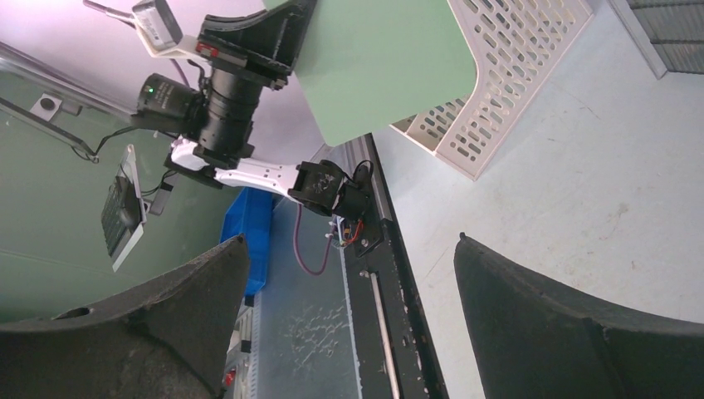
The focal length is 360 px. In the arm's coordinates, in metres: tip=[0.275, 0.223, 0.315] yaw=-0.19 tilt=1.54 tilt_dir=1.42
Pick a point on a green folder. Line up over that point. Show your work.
Green folder: pixel (384, 66)
Going straight down, the gripper lands at: (621, 351)
Gap right in the picture ≈ -0.069 m
Gap up in the picture ≈ 0.305 m
Picture right, in the arm's axes = (cos(yaw), sin(yaw)) = (cos(-0.19), sin(-0.19)) = (0.982, -0.189)
Picture up, in the arm's axes = (-sin(yaw), cos(yaw)) = (0.189, 0.982)
Move = gap right × picture right + gap up × picture up = -0.069 × (0.982, -0.189) + 0.305 × (0.189, 0.982) = (-0.010, 0.313) m
New position = tip + move = (0.275, 0.223) + (-0.010, 0.313) = (0.265, 0.536) m
Length of the move = √((-0.010)² + 0.313²) = 0.313 m
Lined up to begin with (within 0.02 m)? 0.313 ≥ 0.02, so no
